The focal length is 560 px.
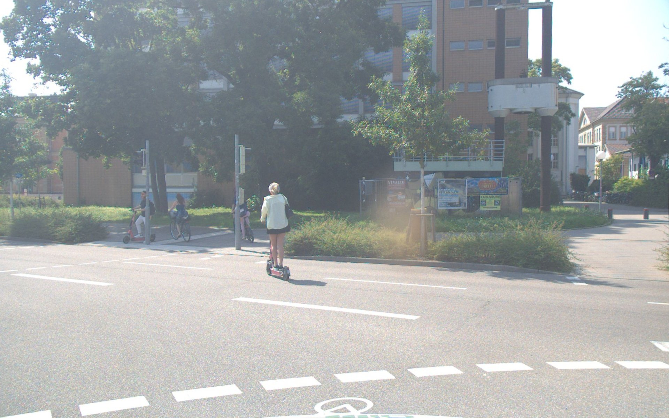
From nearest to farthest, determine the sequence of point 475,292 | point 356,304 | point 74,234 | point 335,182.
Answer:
point 356,304 → point 475,292 → point 74,234 → point 335,182

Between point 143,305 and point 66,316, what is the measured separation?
3.90 ft

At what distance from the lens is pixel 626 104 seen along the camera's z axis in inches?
1866

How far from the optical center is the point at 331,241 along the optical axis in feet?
50.7

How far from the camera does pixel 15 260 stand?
50.1ft

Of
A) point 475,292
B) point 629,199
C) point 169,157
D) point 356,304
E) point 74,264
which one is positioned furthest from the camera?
point 629,199

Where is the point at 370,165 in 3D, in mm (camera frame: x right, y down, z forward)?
(1834, -2247, 33226)

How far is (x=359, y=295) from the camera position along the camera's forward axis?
959 cm

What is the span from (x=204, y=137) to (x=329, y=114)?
6.00 m

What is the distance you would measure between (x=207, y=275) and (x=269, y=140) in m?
15.2

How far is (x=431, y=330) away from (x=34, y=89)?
29.7 meters

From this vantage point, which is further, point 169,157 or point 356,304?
point 169,157

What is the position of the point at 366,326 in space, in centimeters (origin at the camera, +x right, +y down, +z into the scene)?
(33, 145, 706)

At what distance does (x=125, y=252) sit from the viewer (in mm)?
17829

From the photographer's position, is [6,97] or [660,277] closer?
[660,277]

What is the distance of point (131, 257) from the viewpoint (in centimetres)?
1610

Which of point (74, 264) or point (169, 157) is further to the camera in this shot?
point (169, 157)

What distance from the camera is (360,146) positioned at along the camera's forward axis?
28274 mm

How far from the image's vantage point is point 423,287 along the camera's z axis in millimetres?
10515

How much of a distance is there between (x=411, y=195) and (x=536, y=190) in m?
12.7

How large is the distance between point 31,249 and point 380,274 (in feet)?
41.9

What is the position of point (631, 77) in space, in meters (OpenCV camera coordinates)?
(24.20, -10.16, 46.76)

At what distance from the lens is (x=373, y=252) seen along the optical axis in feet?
49.3
